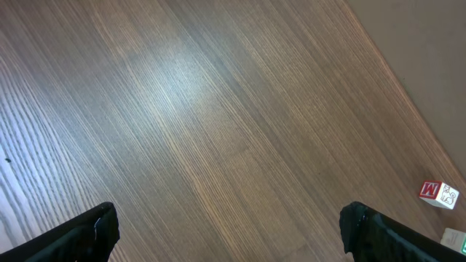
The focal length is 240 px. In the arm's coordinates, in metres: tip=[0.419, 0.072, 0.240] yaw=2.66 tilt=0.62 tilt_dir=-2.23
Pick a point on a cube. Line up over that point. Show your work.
Cube: pixel (437, 193)
Where the gripper would land: (210, 181)
Gap right in the image ≈ 0.337 m
Gap up in the image ≈ -0.018 m
Image right, in the arm's axes = (cos(yaw), sin(yaw)) = (cos(2.66), sin(2.66)) = (-0.886, 0.463)
Image up, in the arm's axes = (-sin(yaw), cos(yaw)) = (-0.463, -0.886)
Move = gap right × image right + gap up × image up = 0.337 × (-0.886, 0.463) + (-0.018) × (-0.463, -0.886) = (-0.290, 0.172) m
Target = tip + move = (0.419, 0.072) + (-0.290, 0.172) = (0.129, 0.244) m
Length of the move = √((-0.290)² + 0.172²) = 0.337 m
Lined up to begin with (within 0.02 m)? 0.337 ≥ 0.02, so no
